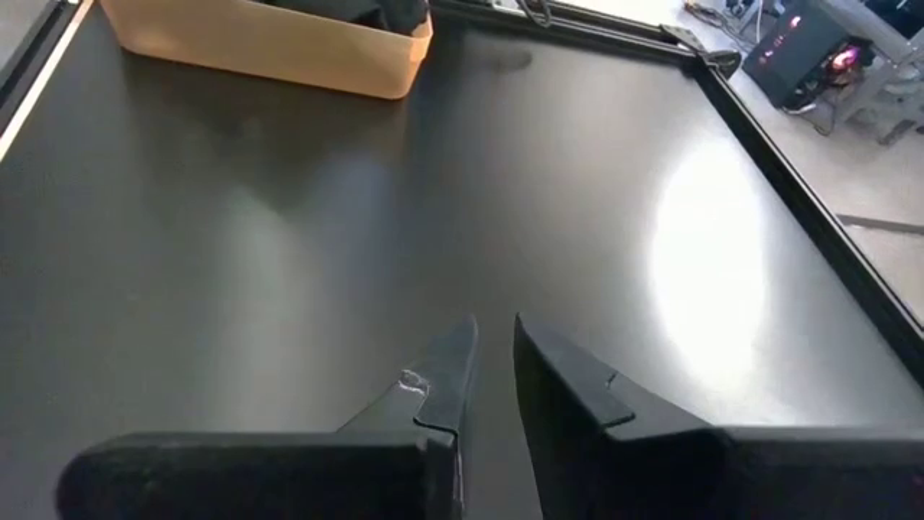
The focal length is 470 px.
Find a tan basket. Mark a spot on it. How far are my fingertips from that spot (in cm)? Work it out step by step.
Where the fingertips would meet: at (504, 335), depth ≈ 10.9 cm
Tan basket: at (246, 36), depth ≈ 36.8 cm
Forward = object depth − fingertip depth = 36.8 − 10.9 = 25.9 cm
Right of the fingertips ≈ -17.8 cm
Down from the fingertips ≈ -19.0 cm
Total distance = √(forward² + right² + down²) = √(25.9² + (-17.8)² + (-19.0)²) = 36.7 cm
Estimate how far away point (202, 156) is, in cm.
33.2
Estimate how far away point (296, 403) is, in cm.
25.0
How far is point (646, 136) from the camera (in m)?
0.532
